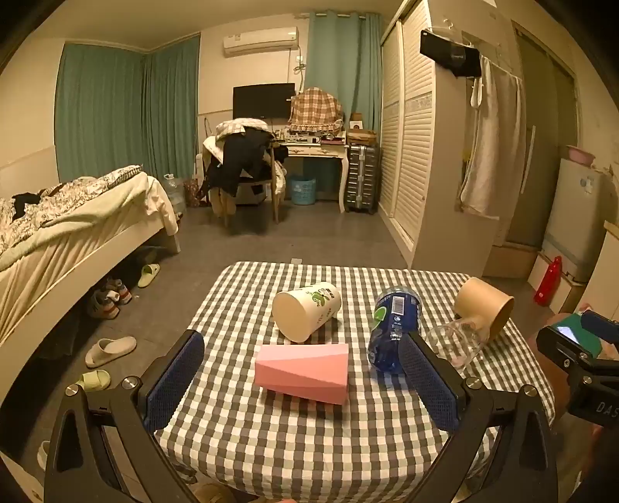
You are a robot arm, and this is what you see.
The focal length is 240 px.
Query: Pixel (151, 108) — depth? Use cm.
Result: Approximately 243.4 centimetres
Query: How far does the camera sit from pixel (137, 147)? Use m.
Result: Approximately 2.596 metres
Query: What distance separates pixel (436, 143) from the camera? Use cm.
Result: Approximately 101.3 centimetres
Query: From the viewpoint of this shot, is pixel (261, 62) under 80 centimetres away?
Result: Nope
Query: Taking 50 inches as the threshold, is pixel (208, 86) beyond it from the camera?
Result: Yep
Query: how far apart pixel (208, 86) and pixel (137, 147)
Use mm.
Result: Approximately 1384 millimetres
